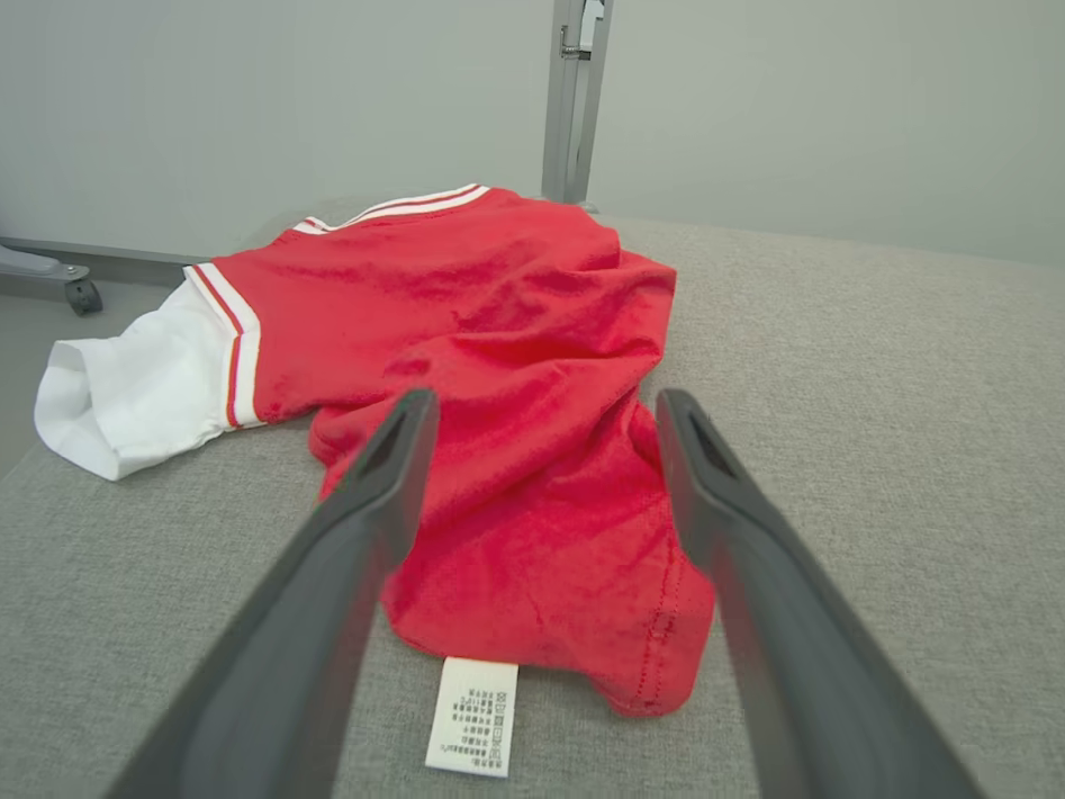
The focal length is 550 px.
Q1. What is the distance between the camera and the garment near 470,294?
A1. Around 28.7 centimetres.

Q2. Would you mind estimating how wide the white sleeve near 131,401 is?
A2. The white sleeve near 131,401: about 9.9 centimetres.

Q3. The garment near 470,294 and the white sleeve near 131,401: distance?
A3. Looks like 17.4 centimetres.

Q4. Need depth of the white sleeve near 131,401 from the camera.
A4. Maybe 26.2 centimetres.

